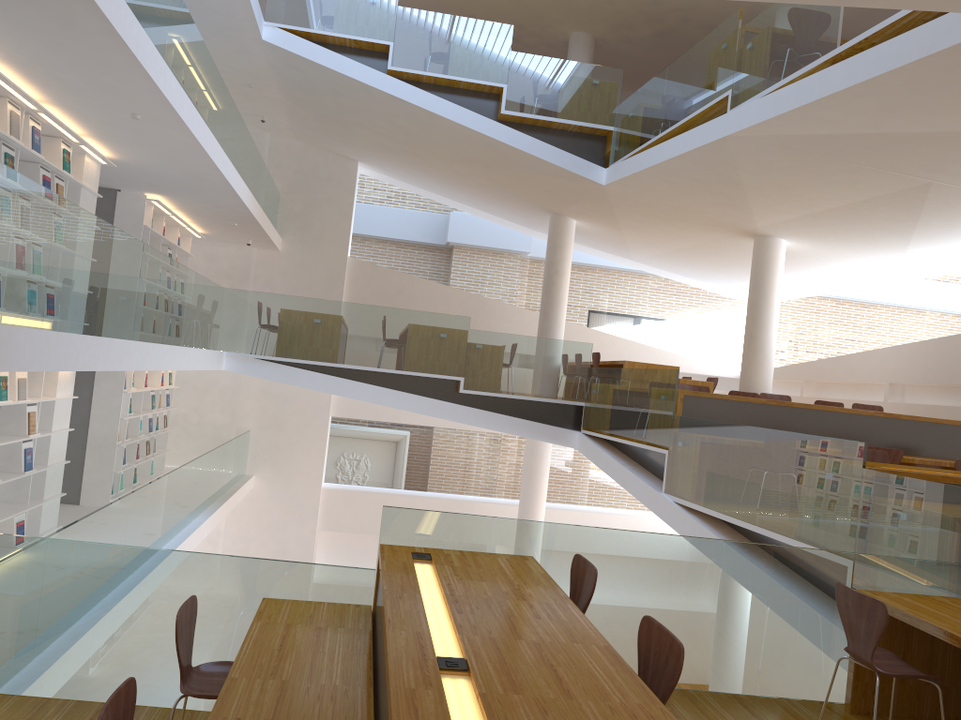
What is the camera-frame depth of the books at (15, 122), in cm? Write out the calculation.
Opposite edges: (14, 110), (15, 138)
Actual size across the line of sight ~ 22.1 cm
Size in pixels = sqrt((15 - 14)**2 + (138 - 110)**2) = 28 px
Focal length ~ 830 px
Depth = focal length * actual size / size in pixels = 830 * 22.1 / 28 = 655.1 cm
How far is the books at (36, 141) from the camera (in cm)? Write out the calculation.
Opposite edges: (35, 124), (36, 152)
Actual size across the line of sight ~ 22.7 cm
Size in pixels = sqrt((36 - 35)**2 + (152 - 124)**2) = 28 px
Depth = focal length * actual size / size in pixels = 830 * 22.7 / 28 = 672.9 cm
